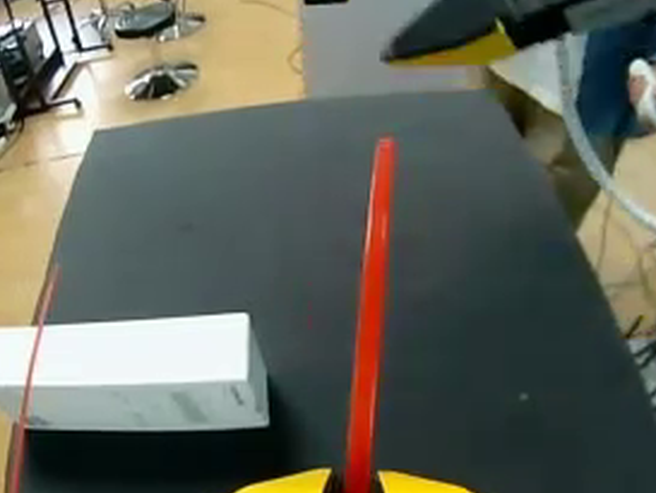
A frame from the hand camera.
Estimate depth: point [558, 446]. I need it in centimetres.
42.9 cm.
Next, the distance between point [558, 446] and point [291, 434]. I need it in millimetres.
259 mm.
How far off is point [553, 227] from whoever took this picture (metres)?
0.612 m.
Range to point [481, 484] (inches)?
16.3 in.
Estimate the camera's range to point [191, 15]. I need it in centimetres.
291.0 cm.
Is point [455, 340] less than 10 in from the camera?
No.
